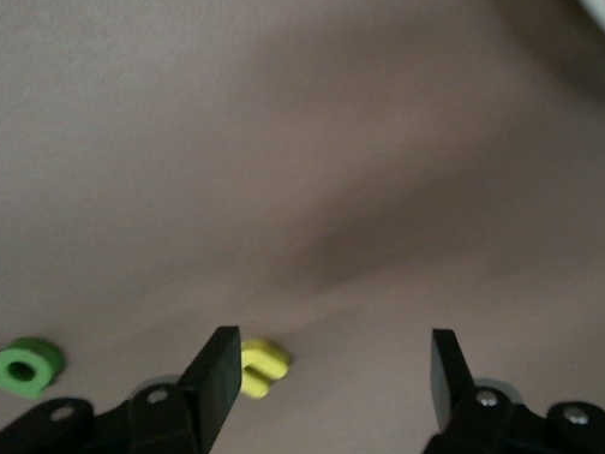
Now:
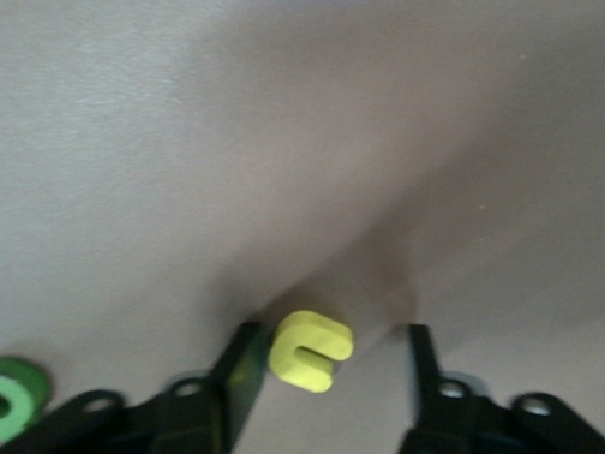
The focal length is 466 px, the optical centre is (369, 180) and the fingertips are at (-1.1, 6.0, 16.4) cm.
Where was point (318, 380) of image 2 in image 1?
[258, 390]
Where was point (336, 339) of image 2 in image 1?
[276, 363]
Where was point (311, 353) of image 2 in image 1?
[255, 373]
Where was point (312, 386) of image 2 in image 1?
[254, 393]
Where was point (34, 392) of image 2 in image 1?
[52, 363]
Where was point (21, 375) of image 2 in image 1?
[41, 350]
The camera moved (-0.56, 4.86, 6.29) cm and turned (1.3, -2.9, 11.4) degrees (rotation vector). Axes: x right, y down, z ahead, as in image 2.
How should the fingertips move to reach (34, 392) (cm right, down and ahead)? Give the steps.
Same point in image 1: (52, 363)
Lens distortion: small
Corrected for the turn = (52, 363) rotated by (-1.3, 2.9, -11.4) degrees = (124, 425)
Shift in x = 124 - 34 = 90 px
Pixels from centre = 124 - 369 = -245 px
Depth = (focal length * move right - pixels from centre * move ahead) / shift = (466 * (-0.56) - (-245) * 6.29) / 90 = (-260.96 - (-1541.05)) / 90 = 1280.09 / 90 = 14.2 cm
Right of the camera = (x - centre x) * depth / focal length = (34 - 369) * 14.2 / 466 = -10.2 cm
Down from the camera = (y - centre y) * depth / focal length = (392 - 180) * 14.2 / 466 = 6.5 cm
Offset = (right, down, depth) - fingertips = (-10.2, 6.5, 14.2) - (-1.1, 6.0, 16.4) = (-9.1, 0.5, -2.2) cm
Would the fingertips close on that exact spot? no
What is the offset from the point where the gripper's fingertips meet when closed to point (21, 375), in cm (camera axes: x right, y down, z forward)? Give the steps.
Same point in image 1: (41, 350)
Lens distortion: small
Corrected for the turn = (41, 350) rotated by (-1.3, 2.9, -11.4) degrees = (112, 415)
Shift in x = 112 - 21 = 91 px
Pixels from centre = 112 - 369 = -257 px
Depth = (focal length * move right - pixels from centre * move ahead) / shift = (466 * (-0.56) - (-257) * 6.29) / 91 = (-260.96 - (-1616.53)) / 91 = 1355.57 / 91 = 14.9 cm
Right of the camera: about -11.3 cm
Down from the camera: about 6.3 cm
Offset = (right, down, depth) - fingertips = (-11.3, 6.3, 14.9) - (-1.1, 6.0, 16.4) = (-10.2, 0.3, -1.5) cm
Would the fingertips close on that exact spot? no
